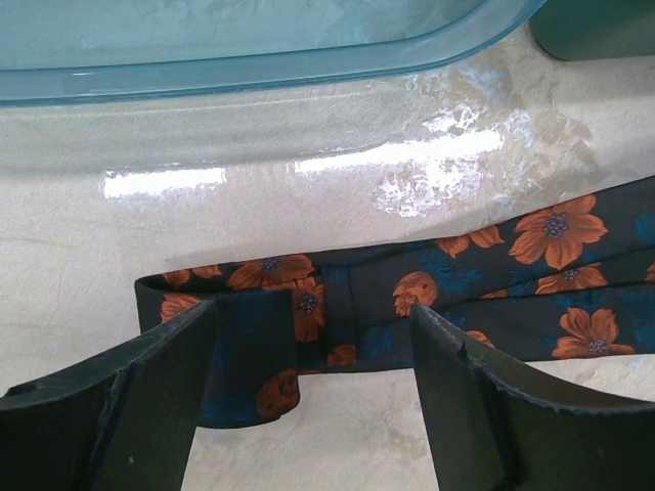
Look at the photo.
Query: Relative to the fabric @ x=549, y=283, is the camera's pointing error a leftward one?
Result: Yes.
Query: Does the fabric @ x=549, y=283 come before or after the image centre in a left-to-right scan?
Result: After.
